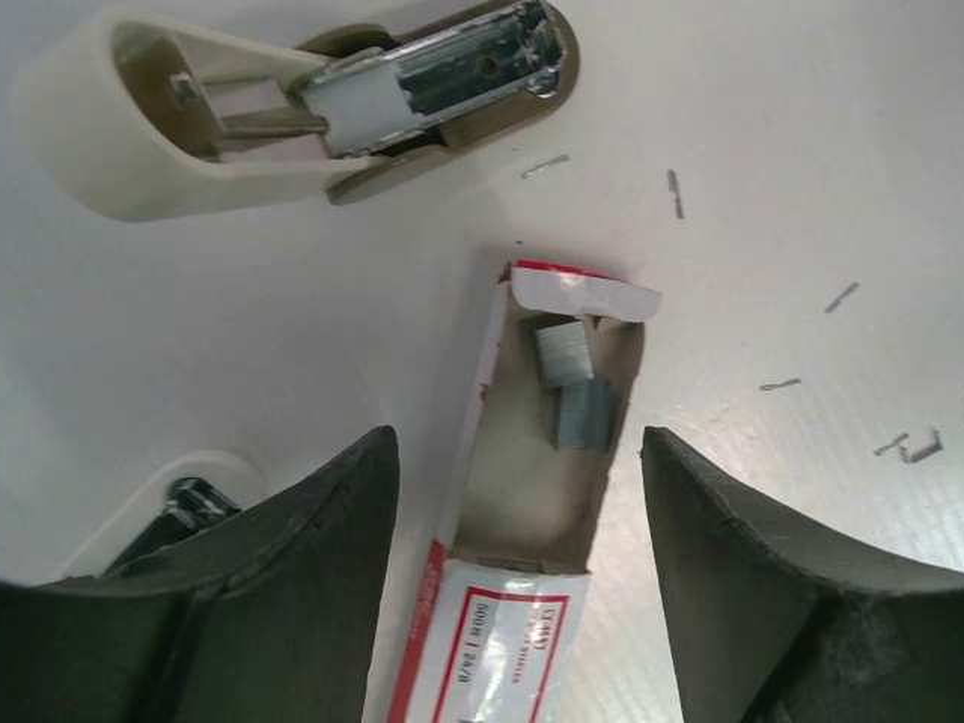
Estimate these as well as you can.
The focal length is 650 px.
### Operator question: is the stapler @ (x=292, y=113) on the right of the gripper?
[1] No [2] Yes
[1] No

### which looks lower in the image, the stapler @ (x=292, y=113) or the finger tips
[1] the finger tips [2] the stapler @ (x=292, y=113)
[1] the finger tips

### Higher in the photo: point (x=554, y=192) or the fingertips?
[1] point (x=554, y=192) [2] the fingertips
[1] point (x=554, y=192)

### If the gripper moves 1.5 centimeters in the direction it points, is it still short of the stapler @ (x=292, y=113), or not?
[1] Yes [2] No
[1] Yes

